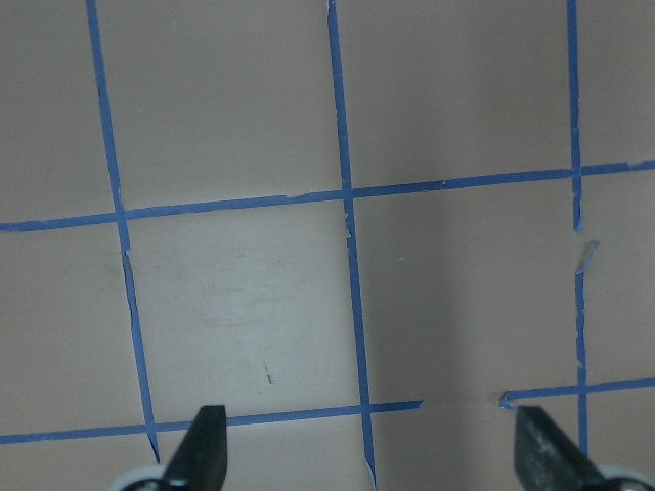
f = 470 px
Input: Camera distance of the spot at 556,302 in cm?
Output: 51.4 cm
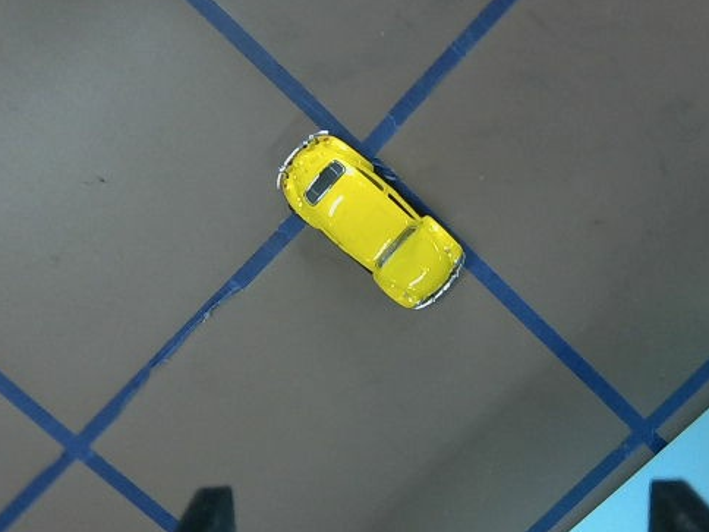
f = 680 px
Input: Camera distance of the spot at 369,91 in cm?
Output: 37.4 cm
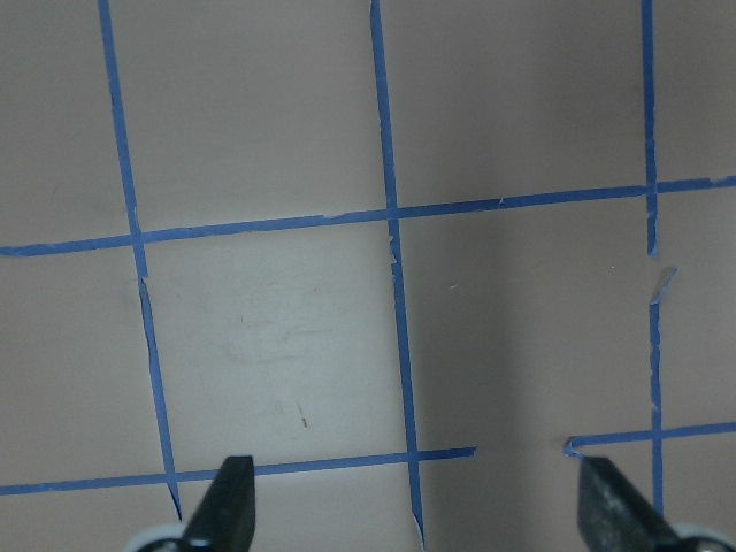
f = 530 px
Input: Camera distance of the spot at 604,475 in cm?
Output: 13.2 cm
